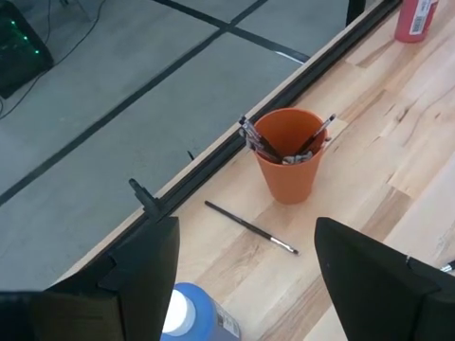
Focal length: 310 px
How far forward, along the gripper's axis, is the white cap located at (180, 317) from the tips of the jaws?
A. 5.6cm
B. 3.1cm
A.
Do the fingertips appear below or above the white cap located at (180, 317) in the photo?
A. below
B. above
B.
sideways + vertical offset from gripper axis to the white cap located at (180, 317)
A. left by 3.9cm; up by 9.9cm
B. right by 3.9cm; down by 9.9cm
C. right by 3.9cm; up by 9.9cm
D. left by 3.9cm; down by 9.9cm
D.
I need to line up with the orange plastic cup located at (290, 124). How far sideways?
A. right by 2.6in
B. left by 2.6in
A.
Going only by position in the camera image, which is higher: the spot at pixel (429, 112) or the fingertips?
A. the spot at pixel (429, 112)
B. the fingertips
A.
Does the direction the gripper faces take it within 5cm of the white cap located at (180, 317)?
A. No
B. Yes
A.
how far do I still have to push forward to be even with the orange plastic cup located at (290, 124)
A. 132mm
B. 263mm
B.
